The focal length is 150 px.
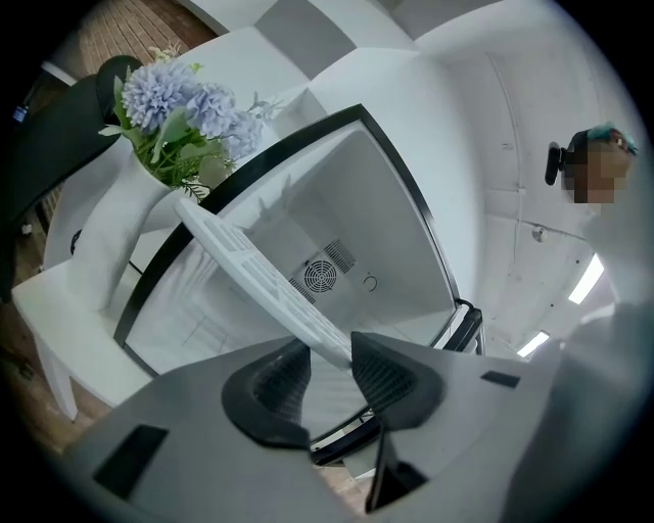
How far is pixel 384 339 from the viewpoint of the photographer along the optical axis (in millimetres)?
91

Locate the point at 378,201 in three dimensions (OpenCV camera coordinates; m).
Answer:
(0.077, -0.087, 0.219)

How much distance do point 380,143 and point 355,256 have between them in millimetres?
268

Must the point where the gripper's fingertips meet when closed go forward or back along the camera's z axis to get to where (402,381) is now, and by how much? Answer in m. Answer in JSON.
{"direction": "back", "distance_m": 0.050}

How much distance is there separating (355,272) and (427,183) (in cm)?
68.2

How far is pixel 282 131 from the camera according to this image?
0.462 m

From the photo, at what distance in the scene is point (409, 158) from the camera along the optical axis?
23.82 inches

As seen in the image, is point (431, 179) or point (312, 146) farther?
point (431, 179)

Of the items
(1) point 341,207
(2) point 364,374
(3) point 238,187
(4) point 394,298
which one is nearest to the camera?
(2) point 364,374

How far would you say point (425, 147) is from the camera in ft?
2.042

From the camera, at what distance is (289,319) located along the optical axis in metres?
0.093

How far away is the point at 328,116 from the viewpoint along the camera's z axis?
131 millimetres

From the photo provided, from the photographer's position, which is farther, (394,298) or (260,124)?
(394,298)

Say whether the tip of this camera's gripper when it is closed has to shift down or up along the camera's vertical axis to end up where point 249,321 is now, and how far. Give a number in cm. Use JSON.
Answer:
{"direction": "down", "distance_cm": 9.3}

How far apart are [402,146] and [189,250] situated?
32.98 inches

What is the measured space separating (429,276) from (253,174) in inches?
11.71

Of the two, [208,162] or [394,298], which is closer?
[208,162]

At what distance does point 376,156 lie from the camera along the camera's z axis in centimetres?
16.2

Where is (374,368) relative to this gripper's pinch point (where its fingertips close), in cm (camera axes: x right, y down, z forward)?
(2.2, 1.5, -2.7)

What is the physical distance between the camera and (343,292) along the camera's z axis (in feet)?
1.283

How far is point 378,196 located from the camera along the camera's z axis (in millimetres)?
210

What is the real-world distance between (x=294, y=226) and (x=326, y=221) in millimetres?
74

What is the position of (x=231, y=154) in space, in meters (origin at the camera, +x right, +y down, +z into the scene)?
(-0.079, -0.086, 0.100)

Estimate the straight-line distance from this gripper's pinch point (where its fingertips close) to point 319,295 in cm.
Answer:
26.2

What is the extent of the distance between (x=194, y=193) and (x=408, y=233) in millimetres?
310

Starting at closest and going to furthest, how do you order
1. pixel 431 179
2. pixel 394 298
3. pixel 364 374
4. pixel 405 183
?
1. pixel 364 374
2. pixel 405 183
3. pixel 394 298
4. pixel 431 179

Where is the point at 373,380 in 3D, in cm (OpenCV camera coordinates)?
(3.0, 8.0, 8.4)
